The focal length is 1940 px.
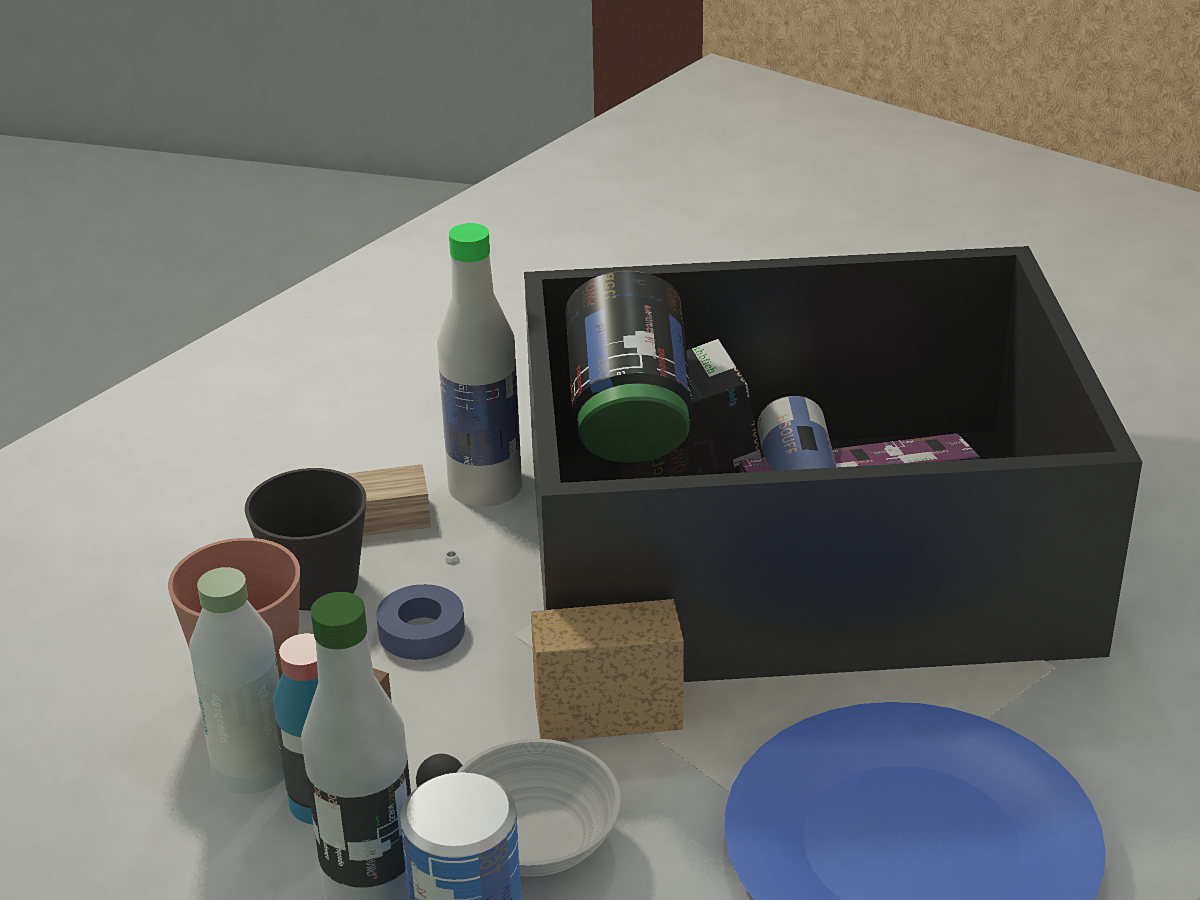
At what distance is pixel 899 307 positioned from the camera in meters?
1.542

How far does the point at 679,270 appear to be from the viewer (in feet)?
4.961

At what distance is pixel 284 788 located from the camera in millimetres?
1290

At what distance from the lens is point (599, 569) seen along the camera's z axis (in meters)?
1.306

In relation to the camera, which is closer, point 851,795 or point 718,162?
point 851,795

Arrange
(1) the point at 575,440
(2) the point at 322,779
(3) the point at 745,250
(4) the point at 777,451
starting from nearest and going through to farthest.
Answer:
(2) the point at 322,779 < (4) the point at 777,451 < (1) the point at 575,440 < (3) the point at 745,250

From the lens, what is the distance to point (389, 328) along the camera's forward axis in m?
1.779

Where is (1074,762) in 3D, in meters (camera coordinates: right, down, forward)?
(0.317, 0.209, 1.296)

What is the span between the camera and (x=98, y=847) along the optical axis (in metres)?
1.249

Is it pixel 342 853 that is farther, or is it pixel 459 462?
pixel 459 462

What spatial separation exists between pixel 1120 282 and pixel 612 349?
0.653 meters

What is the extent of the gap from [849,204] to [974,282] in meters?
0.447

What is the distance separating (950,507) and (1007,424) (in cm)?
30.2

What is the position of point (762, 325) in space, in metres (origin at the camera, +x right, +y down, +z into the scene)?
(0.129, -0.099, 1.543)

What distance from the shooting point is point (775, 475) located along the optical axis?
1282 mm

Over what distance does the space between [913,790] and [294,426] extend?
64.7cm

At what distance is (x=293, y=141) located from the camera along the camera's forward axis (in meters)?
3.984
